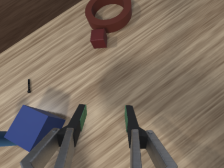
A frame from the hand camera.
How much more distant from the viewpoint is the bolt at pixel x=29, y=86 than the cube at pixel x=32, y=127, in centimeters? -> 8.8
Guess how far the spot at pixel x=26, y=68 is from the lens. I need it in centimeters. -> 31.6
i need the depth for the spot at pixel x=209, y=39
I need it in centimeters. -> 25.3
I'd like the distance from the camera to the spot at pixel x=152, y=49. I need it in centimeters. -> 26.9
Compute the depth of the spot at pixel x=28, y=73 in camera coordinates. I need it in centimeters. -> 30.8
